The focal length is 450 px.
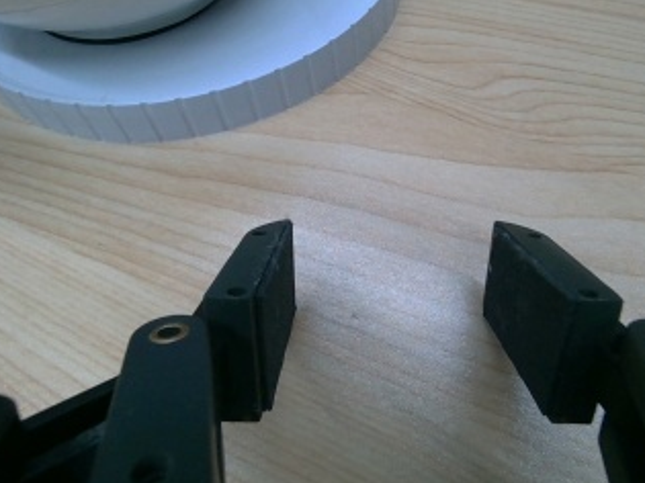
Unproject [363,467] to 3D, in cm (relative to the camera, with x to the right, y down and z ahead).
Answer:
(0.9, 4.7, 9.2)

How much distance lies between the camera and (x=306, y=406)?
0.325 feet

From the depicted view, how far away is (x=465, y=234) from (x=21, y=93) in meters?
0.14

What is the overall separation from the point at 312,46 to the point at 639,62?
0.11 m

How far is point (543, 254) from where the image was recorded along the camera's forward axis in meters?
0.08

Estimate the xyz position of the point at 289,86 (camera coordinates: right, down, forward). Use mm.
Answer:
(-10, -48, 139)

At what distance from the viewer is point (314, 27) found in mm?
143

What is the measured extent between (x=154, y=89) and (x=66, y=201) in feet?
0.14

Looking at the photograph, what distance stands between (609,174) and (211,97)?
0.12 meters

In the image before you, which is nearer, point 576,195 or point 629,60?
point 576,195

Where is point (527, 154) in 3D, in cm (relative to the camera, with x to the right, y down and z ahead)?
(6.1, -2.6, 12.7)

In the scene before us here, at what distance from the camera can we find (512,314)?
80 millimetres

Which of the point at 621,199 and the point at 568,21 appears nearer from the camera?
the point at 621,199

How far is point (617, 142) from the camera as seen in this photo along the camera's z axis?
126mm

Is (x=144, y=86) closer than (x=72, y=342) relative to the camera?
No

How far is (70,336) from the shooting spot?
11.4cm

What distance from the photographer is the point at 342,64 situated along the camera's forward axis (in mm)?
146

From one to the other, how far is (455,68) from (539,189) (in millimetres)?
54

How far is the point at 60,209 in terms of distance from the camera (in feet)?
0.44

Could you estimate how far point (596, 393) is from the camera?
0.07m

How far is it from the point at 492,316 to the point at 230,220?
0.07 meters
